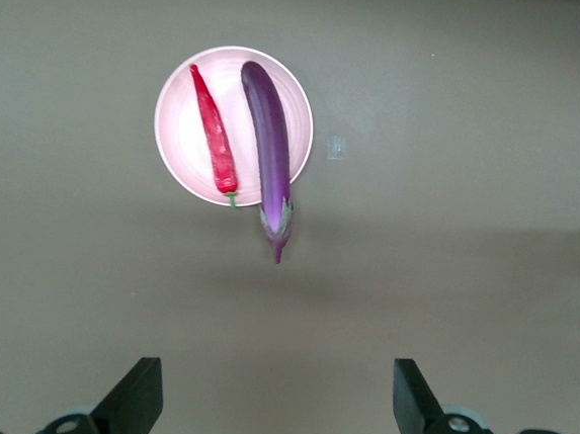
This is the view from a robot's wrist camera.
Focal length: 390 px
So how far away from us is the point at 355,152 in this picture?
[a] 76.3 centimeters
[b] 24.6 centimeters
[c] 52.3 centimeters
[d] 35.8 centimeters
[c] 52.3 centimeters
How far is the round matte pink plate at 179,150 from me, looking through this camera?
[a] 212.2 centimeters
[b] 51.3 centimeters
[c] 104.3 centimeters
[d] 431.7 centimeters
[b] 51.3 centimeters
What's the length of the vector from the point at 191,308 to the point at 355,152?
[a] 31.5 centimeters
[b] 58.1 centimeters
[a] 31.5 centimeters
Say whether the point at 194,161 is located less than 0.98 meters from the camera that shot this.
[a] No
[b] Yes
[b] Yes
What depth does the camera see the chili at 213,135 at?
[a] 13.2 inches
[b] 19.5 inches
[b] 19.5 inches
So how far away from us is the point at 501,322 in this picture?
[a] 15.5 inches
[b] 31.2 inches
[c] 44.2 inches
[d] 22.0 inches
[d] 22.0 inches
